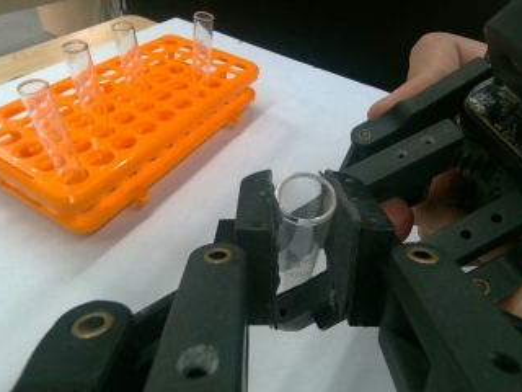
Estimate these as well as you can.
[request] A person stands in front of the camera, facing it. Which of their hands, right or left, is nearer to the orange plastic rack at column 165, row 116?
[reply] right
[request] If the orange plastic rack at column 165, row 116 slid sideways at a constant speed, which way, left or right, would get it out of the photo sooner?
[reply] left
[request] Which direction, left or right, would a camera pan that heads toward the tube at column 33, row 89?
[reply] left
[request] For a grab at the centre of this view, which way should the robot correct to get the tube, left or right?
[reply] left
